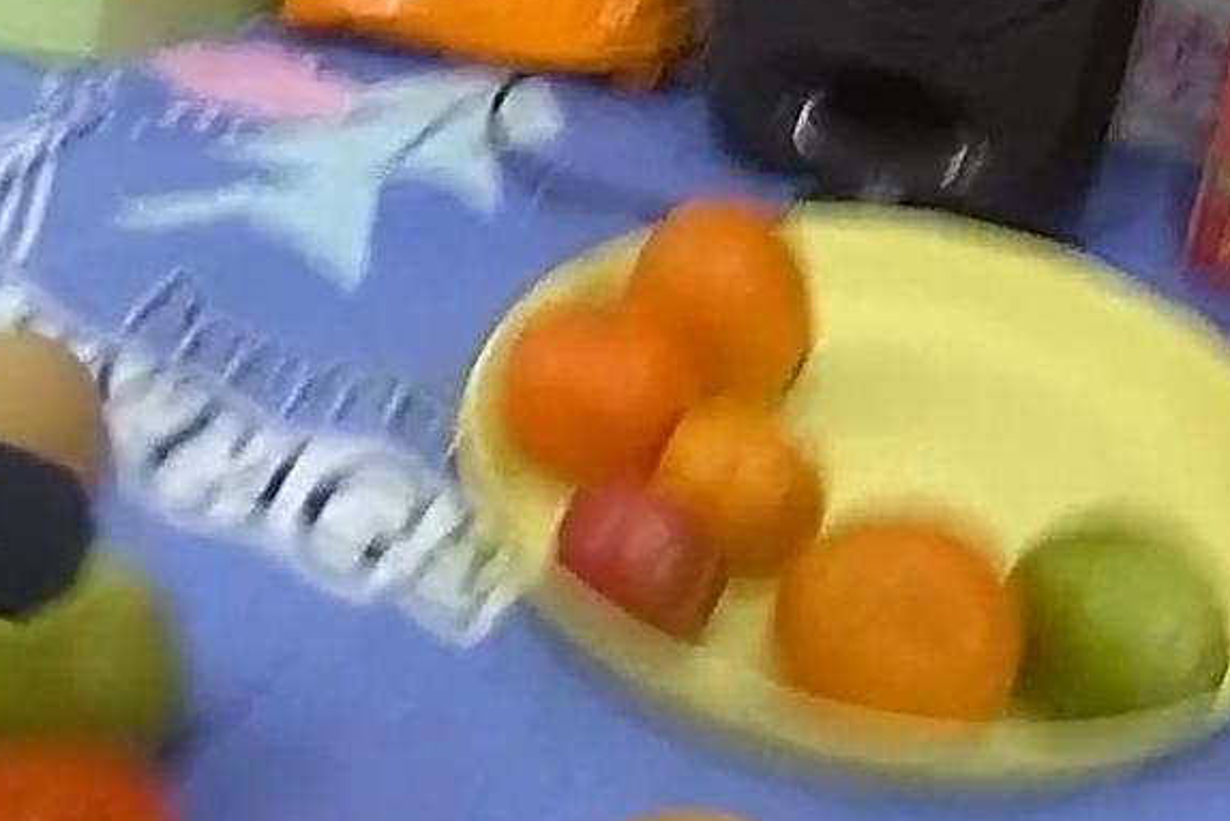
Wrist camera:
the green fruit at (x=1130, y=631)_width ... 3.6 centimetres
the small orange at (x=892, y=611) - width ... 4.3 centimetres
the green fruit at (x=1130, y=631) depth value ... 27.1 centimetres
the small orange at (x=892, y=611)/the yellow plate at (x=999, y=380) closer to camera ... the small orange
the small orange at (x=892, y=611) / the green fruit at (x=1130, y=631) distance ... 4.4 centimetres
